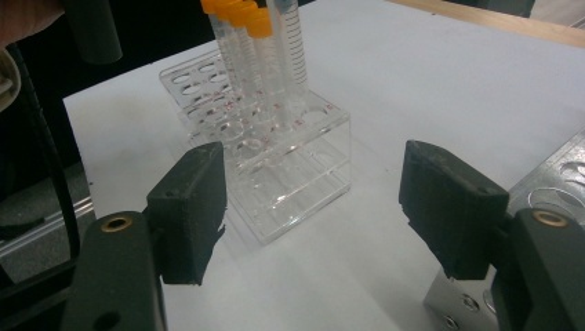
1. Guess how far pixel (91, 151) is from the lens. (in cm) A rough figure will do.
Around 31 centimeters.
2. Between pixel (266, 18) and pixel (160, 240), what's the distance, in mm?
148 millimeters or so.
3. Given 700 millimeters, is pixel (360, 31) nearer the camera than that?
Yep.
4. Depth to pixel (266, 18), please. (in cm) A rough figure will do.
18 centimeters.
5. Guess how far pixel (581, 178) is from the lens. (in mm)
128 millimeters or so.
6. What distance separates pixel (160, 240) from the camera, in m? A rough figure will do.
The camera is 0.07 meters from pixel (160, 240).
